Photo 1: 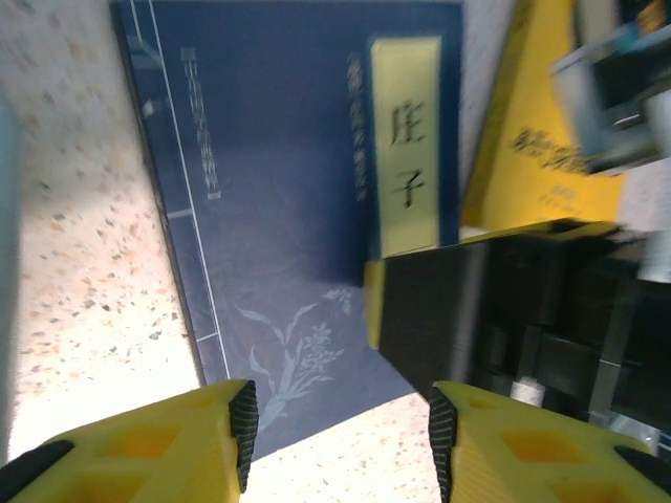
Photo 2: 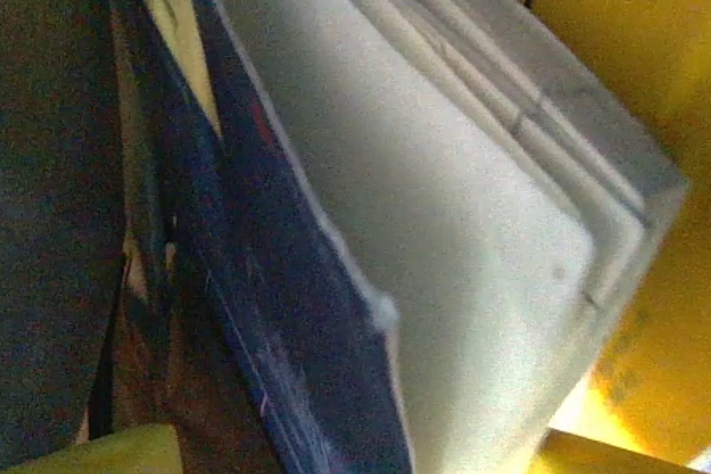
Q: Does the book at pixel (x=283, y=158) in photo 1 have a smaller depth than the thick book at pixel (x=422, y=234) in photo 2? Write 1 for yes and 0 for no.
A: 0
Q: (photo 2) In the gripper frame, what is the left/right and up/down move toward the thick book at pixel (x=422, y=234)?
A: right 1 cm and up 4 cm
